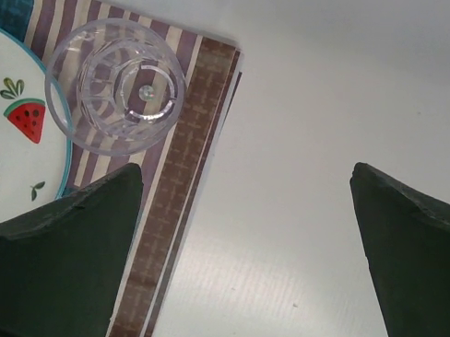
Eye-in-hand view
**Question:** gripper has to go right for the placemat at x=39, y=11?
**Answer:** no

